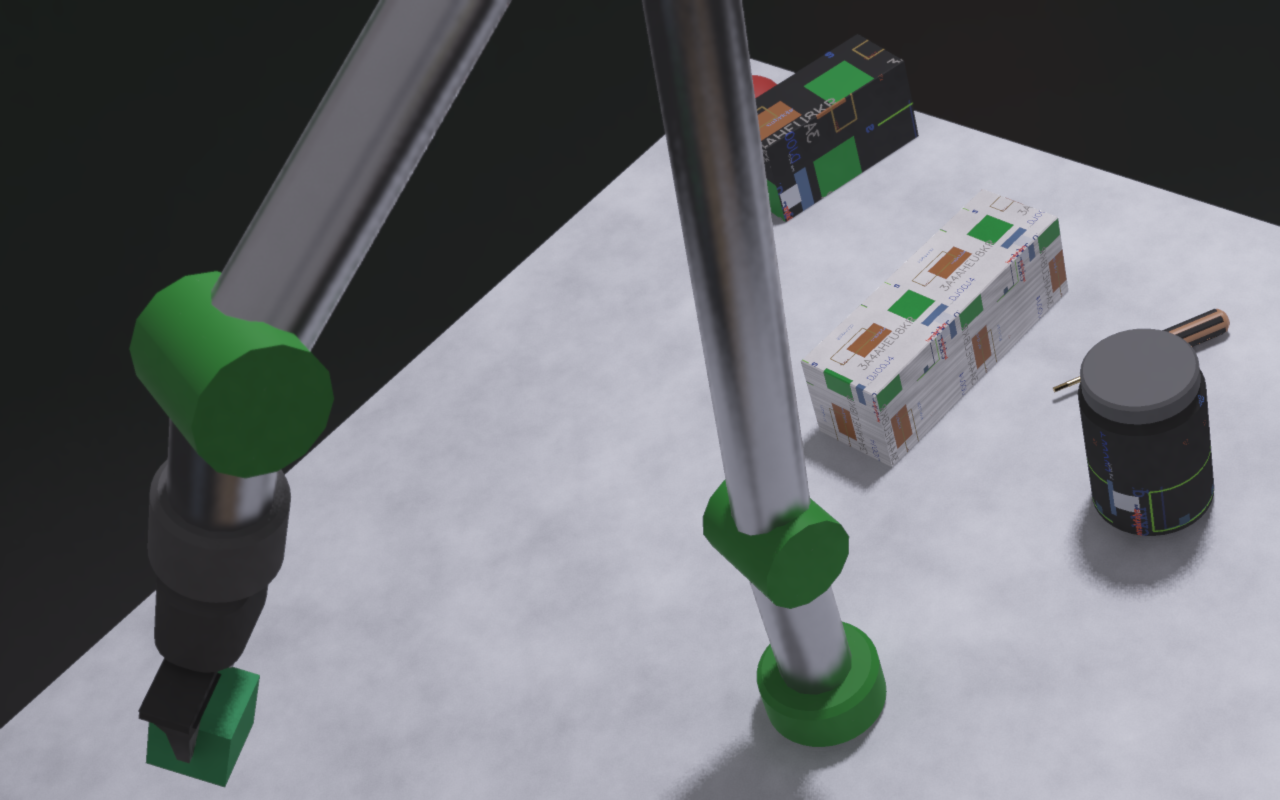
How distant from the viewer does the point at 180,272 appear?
2.727 m

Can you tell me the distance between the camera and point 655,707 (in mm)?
1224

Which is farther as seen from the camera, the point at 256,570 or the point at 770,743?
the point at 770,743

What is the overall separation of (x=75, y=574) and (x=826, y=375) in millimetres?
1340

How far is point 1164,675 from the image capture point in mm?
1146

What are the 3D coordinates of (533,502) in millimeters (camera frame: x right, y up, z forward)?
(-74, -71, 1376)

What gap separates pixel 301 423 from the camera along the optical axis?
74.2 cm

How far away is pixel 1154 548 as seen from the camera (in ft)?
3.977

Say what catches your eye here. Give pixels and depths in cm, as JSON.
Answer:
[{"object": "box", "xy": [832, 123], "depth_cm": 149.3}]

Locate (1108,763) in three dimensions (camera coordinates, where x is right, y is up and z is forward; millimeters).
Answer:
(265, -205, 1115)

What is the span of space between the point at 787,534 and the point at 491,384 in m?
0.471

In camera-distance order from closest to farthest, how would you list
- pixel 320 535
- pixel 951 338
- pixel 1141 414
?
pixel 1141 414
pixel 951 338
pixel 320 535

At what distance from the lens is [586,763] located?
3.960ft

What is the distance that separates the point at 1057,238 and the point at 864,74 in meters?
0.233

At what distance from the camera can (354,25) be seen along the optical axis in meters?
3.071

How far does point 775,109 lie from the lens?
149.9 cm

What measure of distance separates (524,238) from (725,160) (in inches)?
66.72

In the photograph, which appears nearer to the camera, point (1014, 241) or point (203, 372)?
point (203, 372)
